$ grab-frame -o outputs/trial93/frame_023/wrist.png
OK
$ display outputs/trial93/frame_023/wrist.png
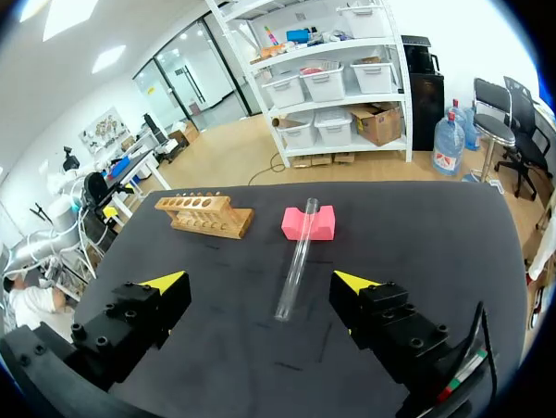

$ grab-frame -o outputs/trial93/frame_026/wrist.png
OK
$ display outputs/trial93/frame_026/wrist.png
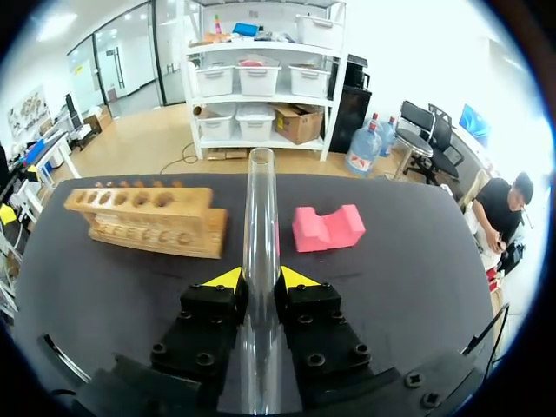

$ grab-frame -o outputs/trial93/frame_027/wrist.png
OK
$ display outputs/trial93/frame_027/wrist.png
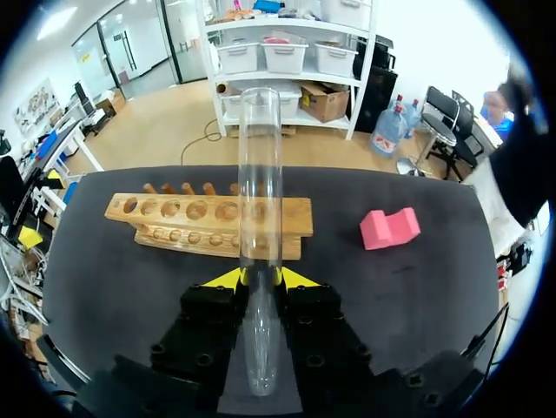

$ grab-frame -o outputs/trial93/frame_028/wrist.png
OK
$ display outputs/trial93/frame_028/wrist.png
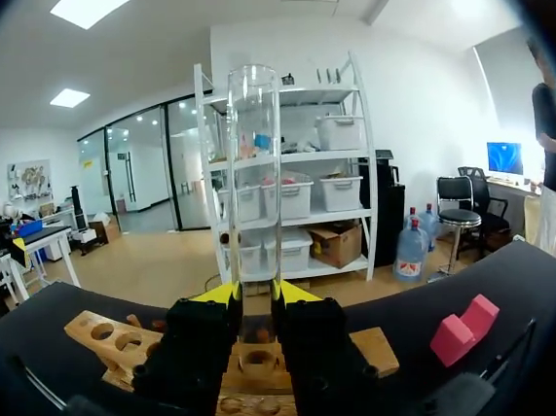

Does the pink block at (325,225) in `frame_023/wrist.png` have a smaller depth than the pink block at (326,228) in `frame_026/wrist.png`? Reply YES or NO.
NO
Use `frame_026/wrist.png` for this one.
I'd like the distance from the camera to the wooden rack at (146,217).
0.150 meters
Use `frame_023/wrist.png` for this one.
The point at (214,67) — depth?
2.999 meters
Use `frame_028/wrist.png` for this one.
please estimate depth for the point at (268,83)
0.088 meters
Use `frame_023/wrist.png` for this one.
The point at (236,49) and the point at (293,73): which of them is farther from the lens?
the point at (293,73)
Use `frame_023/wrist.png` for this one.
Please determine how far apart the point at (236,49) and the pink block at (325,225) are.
1.457 meters
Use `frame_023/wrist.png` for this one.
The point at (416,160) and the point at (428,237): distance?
1.516 meters
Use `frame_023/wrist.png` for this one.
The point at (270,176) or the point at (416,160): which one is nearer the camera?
the point at (416,160)
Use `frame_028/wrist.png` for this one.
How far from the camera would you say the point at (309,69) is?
1.554 meters
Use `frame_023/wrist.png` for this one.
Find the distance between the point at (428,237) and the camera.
0.241 meters
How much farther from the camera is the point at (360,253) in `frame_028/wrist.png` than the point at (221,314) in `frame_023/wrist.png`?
1.284 meters
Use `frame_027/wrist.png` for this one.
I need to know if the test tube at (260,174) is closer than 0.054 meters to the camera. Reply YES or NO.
NO
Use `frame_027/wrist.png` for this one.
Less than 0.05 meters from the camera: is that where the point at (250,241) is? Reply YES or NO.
NO
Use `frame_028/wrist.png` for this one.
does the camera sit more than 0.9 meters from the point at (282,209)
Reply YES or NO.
YES
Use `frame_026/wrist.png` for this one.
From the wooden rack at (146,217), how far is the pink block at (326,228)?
0.205 meters
